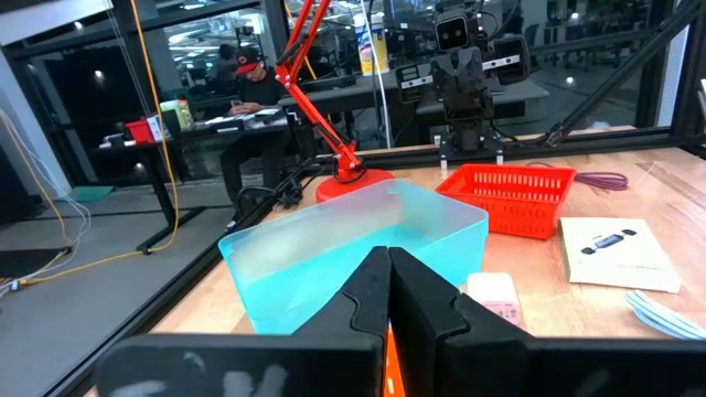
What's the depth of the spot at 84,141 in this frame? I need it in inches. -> 142.4 in.
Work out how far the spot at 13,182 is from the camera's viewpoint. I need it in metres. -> 3.427 m.
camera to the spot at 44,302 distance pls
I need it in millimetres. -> 2043 mm.
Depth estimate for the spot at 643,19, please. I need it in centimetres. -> 260.9 cm.
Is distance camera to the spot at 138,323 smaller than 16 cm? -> Nope.
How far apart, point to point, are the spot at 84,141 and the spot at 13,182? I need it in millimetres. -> 713 mm.
